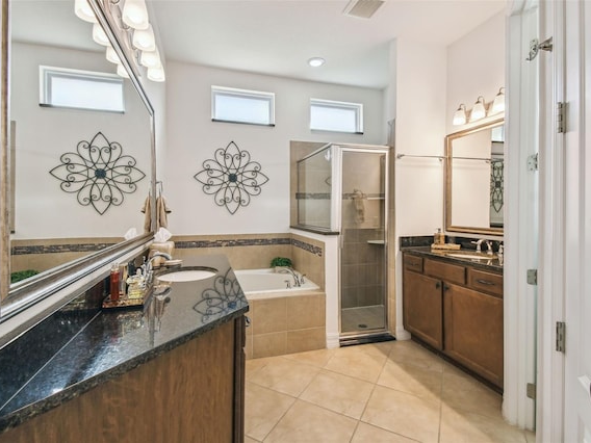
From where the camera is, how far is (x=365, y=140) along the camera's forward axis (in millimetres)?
3982

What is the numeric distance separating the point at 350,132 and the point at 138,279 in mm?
3305

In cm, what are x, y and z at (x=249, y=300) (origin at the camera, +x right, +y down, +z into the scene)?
(-39, 66, 248)

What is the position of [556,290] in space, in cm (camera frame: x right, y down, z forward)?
(82, 22, 93)

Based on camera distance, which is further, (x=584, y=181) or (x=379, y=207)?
(x=379, y=207)

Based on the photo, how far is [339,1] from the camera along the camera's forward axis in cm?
230

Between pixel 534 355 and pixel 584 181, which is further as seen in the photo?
pixel 534 355

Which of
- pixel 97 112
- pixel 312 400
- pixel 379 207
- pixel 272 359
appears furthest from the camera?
pixel 379 207

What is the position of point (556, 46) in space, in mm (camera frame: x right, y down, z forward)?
(818, -551, 931)

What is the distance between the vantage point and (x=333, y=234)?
2714 millimetres

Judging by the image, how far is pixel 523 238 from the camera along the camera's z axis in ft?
5.28

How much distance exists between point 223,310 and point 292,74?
324cm

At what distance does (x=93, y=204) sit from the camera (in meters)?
1.18

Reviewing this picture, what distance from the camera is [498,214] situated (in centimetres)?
245

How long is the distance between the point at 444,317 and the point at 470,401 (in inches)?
23.1

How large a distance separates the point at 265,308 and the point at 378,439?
1.25 metres

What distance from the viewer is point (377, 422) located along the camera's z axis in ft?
5.65

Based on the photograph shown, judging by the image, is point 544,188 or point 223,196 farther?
point 223,196

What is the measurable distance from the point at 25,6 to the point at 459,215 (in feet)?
10.1

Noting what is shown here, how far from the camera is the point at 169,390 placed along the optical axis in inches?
35.4

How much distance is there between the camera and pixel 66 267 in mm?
886

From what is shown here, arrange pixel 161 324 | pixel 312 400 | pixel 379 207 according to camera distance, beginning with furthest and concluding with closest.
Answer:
1. pixel 379 207
2. pixel 312 400
3. pixel 161 324

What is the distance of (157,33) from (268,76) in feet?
4.37
